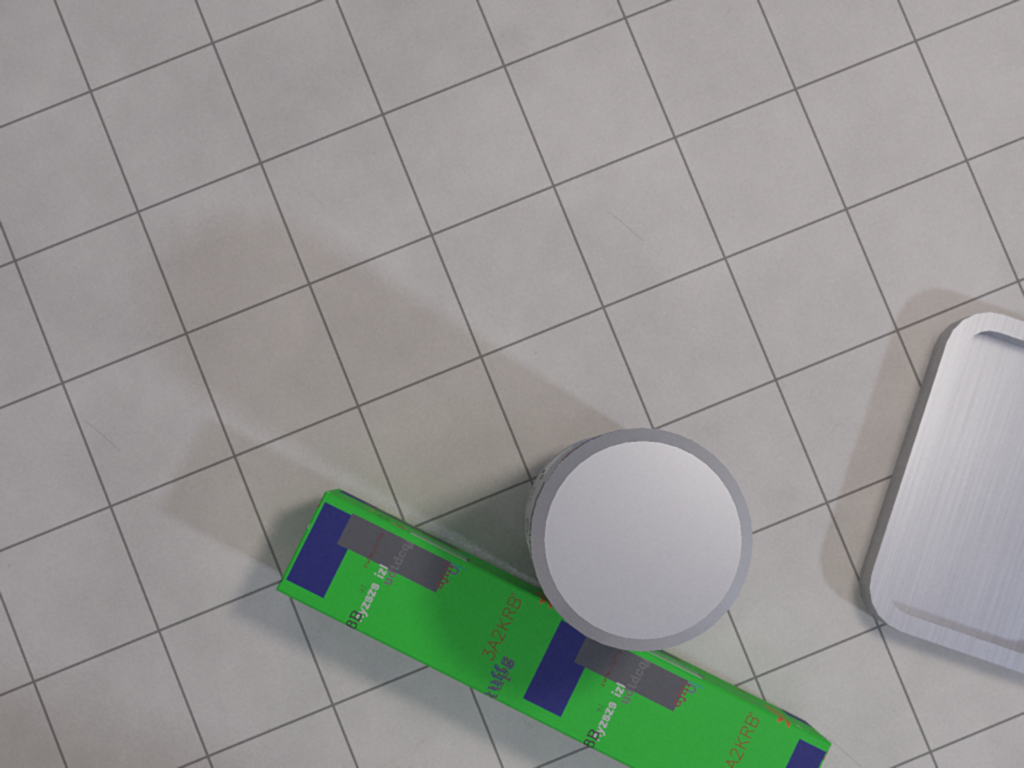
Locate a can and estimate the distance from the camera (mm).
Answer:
(639, 538), 411 mm

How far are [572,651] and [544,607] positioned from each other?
0.018 m

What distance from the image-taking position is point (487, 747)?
528 mm

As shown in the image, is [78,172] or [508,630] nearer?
[508,630]

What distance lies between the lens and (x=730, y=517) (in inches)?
16.19

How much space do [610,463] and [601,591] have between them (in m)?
0.038

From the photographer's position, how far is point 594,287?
537 millimetres

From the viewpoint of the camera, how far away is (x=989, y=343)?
0.534m

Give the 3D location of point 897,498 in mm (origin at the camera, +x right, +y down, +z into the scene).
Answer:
(143, 42, 518)

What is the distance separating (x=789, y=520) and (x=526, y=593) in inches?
4.43

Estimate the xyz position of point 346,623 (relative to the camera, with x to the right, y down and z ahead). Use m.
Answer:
(-0.058, 0.083, 0.486)

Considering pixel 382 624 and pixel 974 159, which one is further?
pixel 974 159

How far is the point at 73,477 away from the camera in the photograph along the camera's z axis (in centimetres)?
53.2

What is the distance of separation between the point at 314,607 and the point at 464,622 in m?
0.053

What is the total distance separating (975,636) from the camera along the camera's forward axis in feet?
1.732

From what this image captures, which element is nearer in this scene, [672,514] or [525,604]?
[672,514]

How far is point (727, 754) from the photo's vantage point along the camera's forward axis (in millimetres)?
485

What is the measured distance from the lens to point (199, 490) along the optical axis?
53.2 cm
